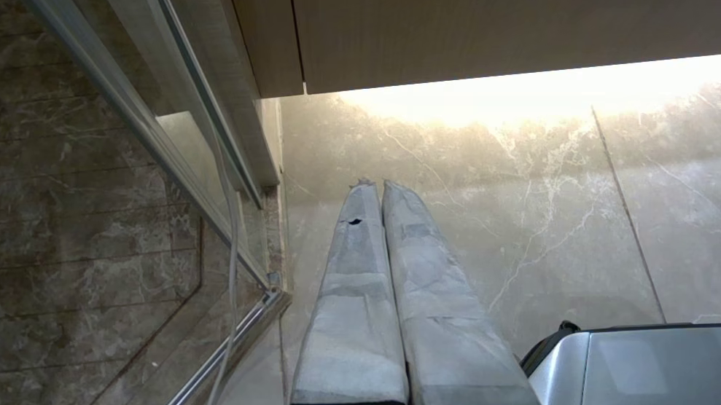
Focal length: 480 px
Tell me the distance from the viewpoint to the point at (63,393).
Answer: ~62.2 centimeters
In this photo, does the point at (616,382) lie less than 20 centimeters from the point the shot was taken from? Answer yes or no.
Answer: no
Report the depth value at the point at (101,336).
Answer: ~65.5 centimeters
